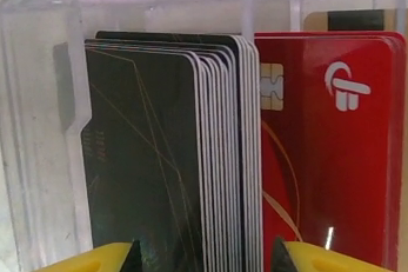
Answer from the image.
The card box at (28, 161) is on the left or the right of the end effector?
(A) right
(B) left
B
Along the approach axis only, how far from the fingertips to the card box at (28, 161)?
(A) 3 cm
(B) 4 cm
B
